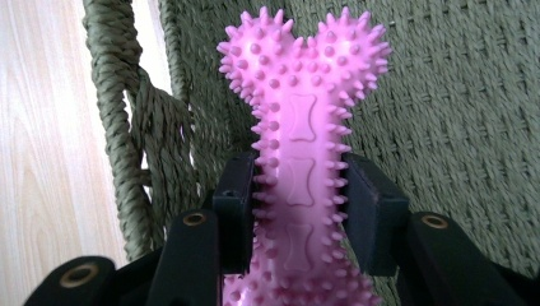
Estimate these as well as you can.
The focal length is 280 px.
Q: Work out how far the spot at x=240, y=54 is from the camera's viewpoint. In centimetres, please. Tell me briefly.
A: The camera is 8 centimetres from the spot at x=240, y=54.
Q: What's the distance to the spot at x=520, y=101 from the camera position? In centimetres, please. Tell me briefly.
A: Maybe 16 centimetres.
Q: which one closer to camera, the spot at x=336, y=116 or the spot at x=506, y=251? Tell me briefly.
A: The spot at x=336, y=116 is closest.
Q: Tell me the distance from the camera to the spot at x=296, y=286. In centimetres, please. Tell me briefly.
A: 7 centimetres, roughly.
